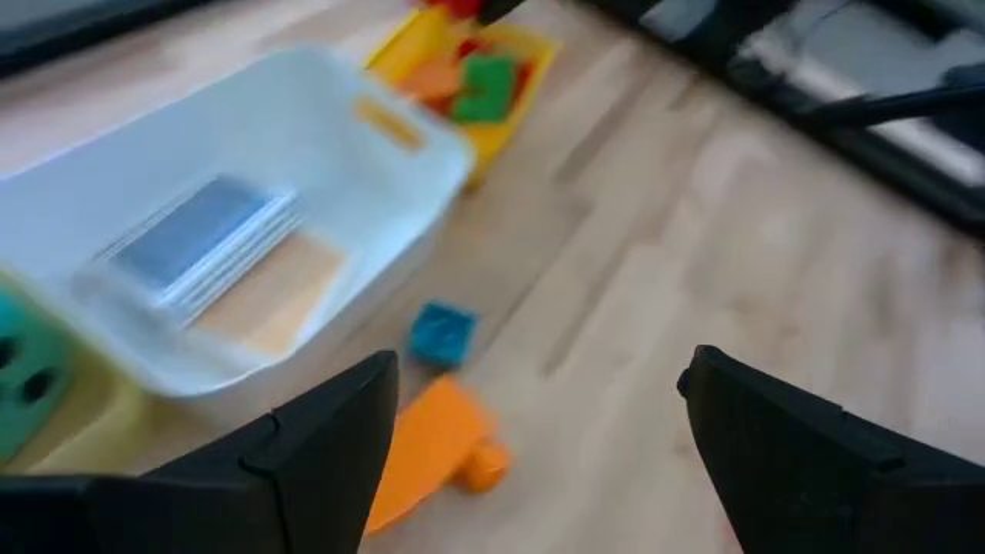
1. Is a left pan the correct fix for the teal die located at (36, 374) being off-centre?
Yes
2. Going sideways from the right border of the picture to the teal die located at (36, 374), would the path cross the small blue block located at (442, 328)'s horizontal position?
Yes
